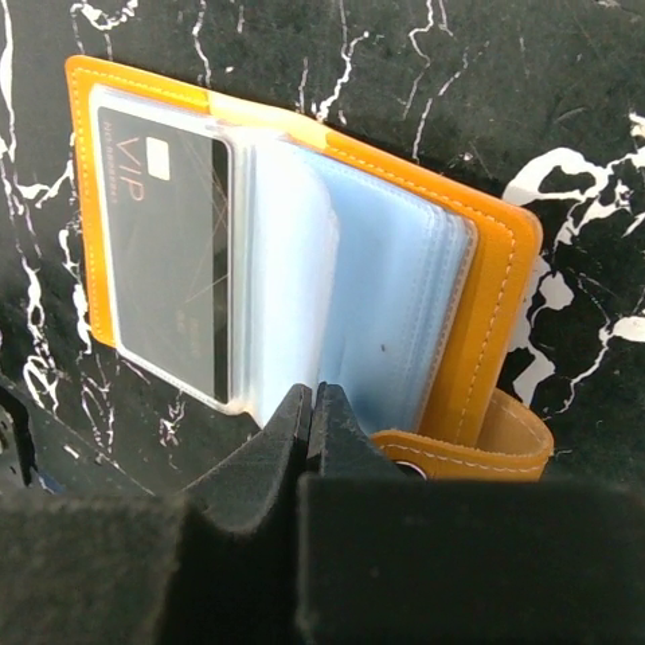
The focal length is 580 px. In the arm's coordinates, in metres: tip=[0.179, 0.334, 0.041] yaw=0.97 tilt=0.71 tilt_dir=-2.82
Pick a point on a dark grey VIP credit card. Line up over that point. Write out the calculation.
Dark grey VIP credit card: pixel (164, 161)
Going straight down, the gripper lands at: (368, 355)
Error right in the image ≈ -0.057 m
Error up in the image ≈ 0.051 m
Image right, in the arm's axes = (cos(yaw), sin(yaw)) = (cos(0.97), sin(0.97)) = (0.565, 0.825)
Image up, in the arm's axes = (-sin(yaw), cos(yaw)) = (-0.825, 0.565)
Move = error right × image right + error up × image up = -0.057 × (0.565, 0.825) + 0.051 × (-0.825, 0.565) = (-0.074, -0.018) m
Goal = tip + move = (0.179, 0.334) + (-0.074, -0.018) = (0.105, 0.316) m
Distance to move = √((-0.074)² + (-0.018)²) = 0.076 m
Lined up before the move (within 0.02 m)? 0.076 ≥ 0.02, so no
